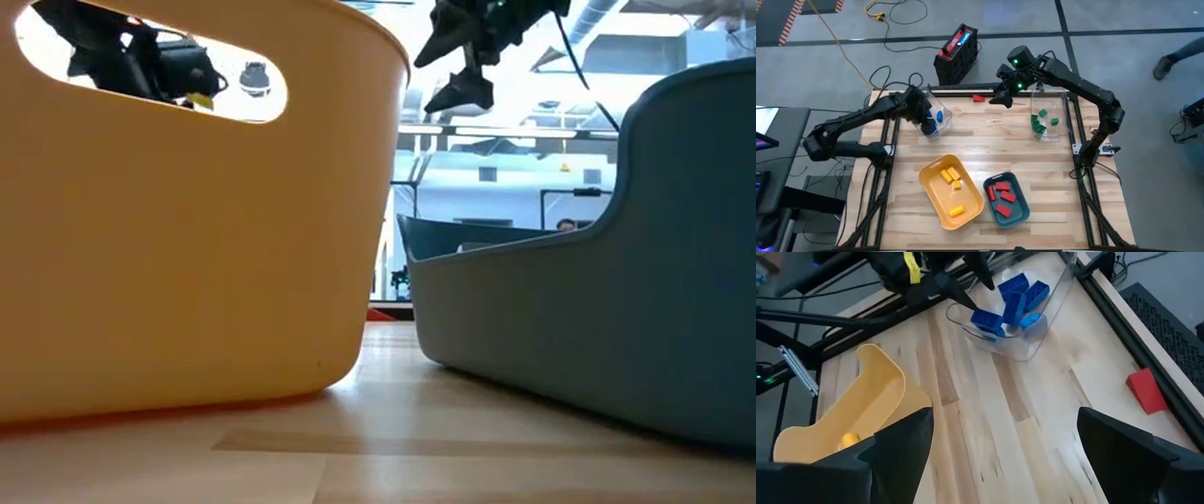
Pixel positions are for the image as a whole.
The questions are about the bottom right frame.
Question: how long the red block at (1146, 390) in real life
Answer: 6.6 cm end to end.

Question: Along the viewing direction, how far away is the red block at (1146, 390)?
Answer: Close to 33.6 cm.

